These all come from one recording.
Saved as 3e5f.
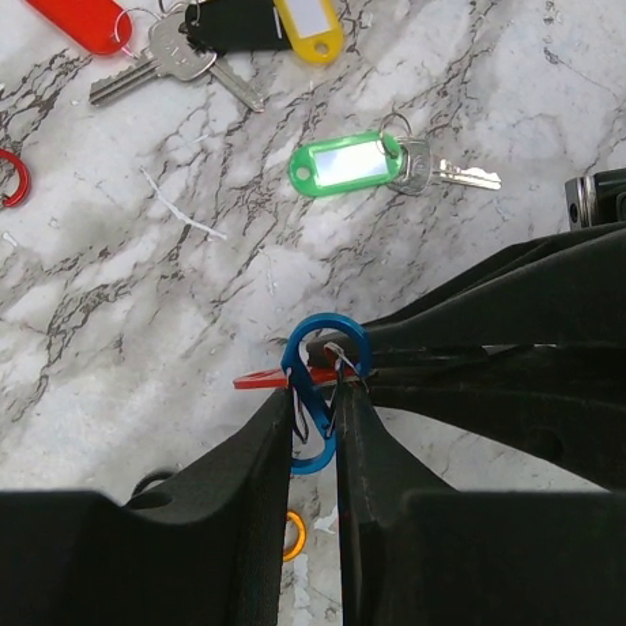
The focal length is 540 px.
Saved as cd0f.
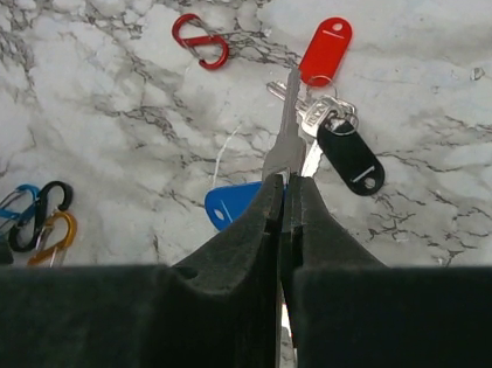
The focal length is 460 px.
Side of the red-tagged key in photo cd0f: right.
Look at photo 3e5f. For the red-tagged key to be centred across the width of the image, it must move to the right.
